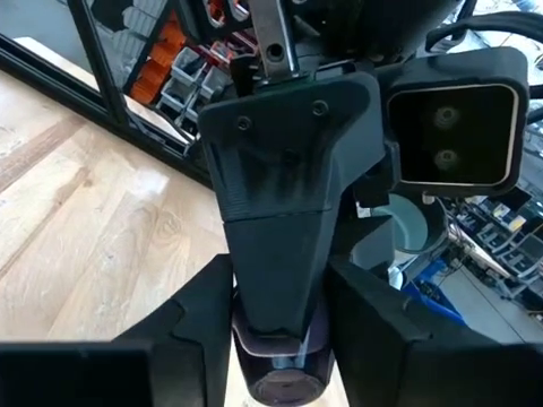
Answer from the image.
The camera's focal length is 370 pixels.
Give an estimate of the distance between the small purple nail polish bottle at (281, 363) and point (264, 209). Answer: 3.9 cm
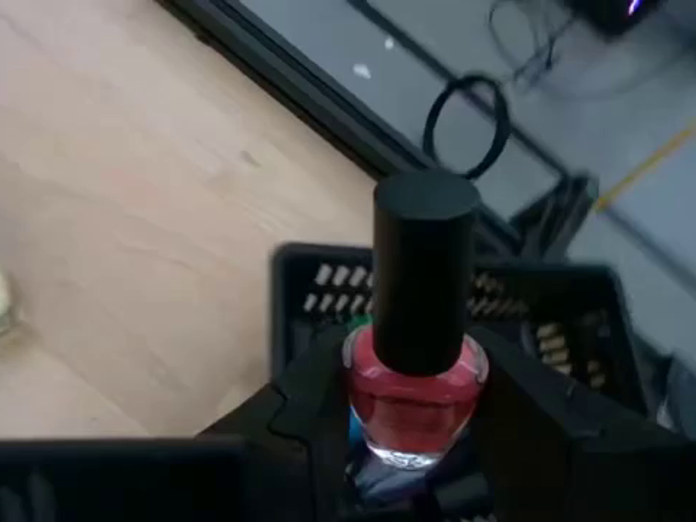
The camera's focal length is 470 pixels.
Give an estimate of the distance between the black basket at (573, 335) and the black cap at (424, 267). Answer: 18.2 cm
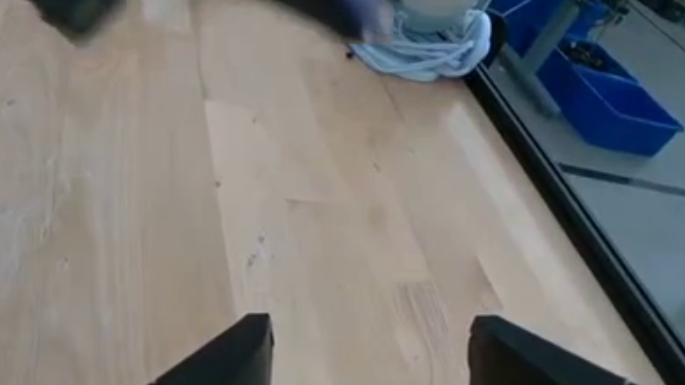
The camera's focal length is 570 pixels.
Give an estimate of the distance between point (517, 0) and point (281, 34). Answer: 315.0 cm
